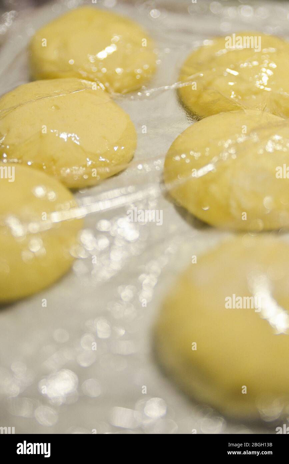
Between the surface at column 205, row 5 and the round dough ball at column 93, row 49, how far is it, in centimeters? 13.1 centimeters
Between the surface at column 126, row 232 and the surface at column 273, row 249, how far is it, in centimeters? 8.4 centimeters
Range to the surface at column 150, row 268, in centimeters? 32.3 centimeters
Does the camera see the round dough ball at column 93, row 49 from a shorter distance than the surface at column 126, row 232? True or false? false
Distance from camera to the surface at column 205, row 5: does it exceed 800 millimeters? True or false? false
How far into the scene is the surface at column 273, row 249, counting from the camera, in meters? 0.308 meters
